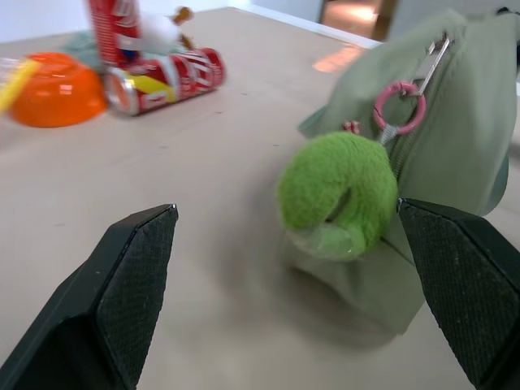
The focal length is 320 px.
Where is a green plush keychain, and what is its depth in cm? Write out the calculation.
Location: (338, 186)
Edge pixels: (337, 132), (337, 259)
Apparent size = 259 - 132 = 127 px
Physical size ≈ 5.5 cm
Depth = focal length · physical size / apparent size = 320 · 5.5 / 127 = 13.9 cm
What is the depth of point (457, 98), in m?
0.141
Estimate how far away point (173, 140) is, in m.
0.353
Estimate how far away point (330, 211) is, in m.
0.136
